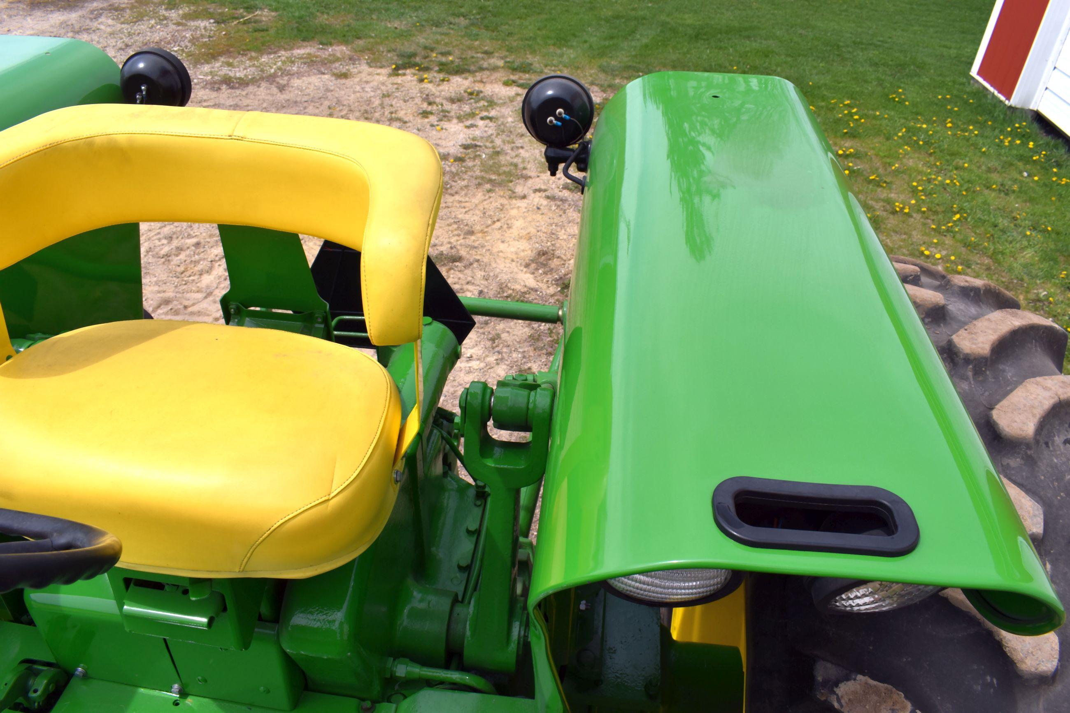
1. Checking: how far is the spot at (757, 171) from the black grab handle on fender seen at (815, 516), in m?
0.520 m
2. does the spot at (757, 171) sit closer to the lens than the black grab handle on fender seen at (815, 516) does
no
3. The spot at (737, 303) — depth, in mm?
1167 mm
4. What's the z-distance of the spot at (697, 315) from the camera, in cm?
115.7 cm
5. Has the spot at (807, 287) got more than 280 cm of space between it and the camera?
no
